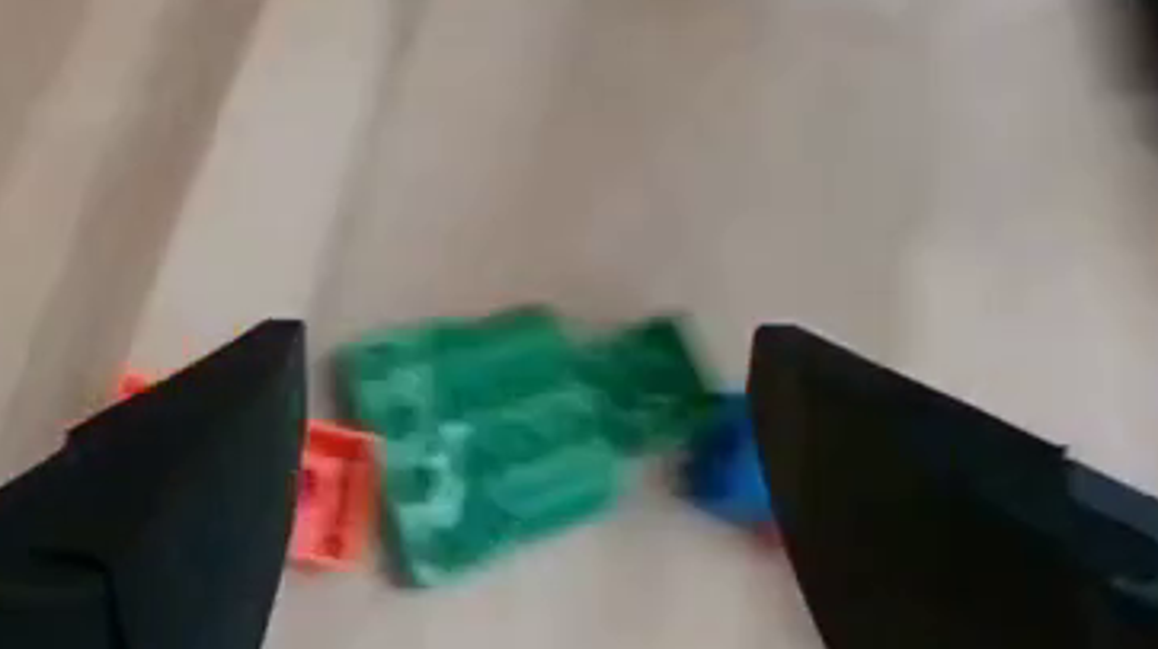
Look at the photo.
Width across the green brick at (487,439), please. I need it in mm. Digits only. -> 61
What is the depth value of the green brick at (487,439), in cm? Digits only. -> 26.8
